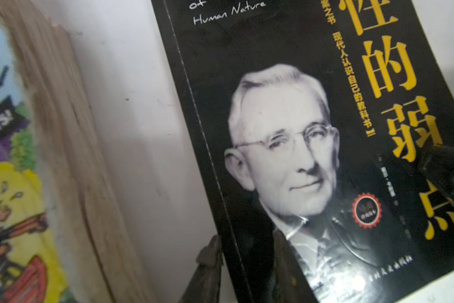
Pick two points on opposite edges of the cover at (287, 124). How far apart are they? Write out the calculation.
Physical size ≈ 15.3 cm
Edges: (195, 151), (443, 80)
Apparent size = sqrt((443 - 195)^2 + (151 - 80)^2) = 258 px
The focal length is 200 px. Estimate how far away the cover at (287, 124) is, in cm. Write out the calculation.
Depth = focal length * physical size / apparent size = 200 * 15.3 / 258 = 11.9 cm
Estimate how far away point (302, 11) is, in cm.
11.5
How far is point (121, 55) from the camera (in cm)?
11.4
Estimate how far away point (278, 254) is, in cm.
8.0
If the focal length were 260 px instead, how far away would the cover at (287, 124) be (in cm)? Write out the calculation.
Depth = focal length * physical size / apparent size = 260 * 15.3 / 258 = 15.4 cm
